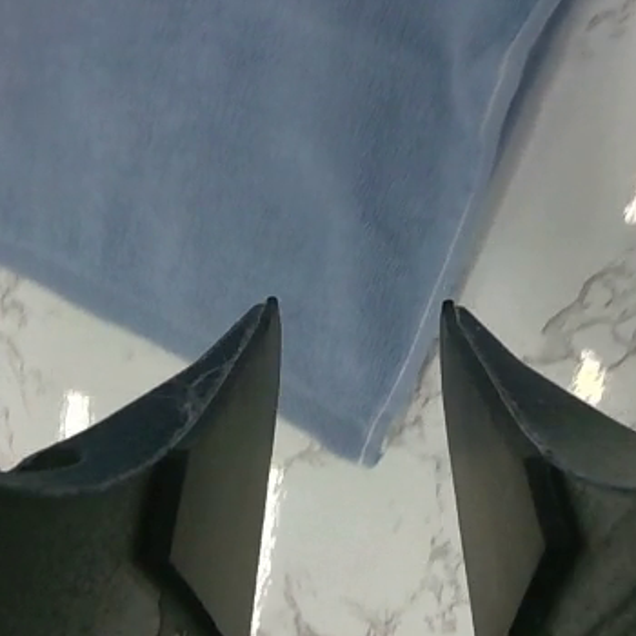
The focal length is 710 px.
Aligning the TCP with the light blue terry towel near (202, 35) requires a shift to the left.
Along the tool axis, the light blue terry towel sits beyond the tool tip by 13 centimetres.
